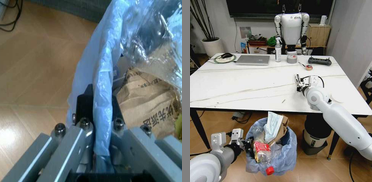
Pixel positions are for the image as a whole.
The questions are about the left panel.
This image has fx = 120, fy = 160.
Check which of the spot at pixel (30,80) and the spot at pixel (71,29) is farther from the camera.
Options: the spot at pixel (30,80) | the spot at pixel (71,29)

the spot at pixel (71,29)

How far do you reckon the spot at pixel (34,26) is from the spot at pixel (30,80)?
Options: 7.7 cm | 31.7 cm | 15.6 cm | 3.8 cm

31.7 cm

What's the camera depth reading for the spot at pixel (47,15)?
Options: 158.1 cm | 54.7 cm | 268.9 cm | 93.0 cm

93.0 cm

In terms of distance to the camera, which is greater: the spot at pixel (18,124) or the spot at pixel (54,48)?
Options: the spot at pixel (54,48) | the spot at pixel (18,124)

the spot at pixel (54,48)

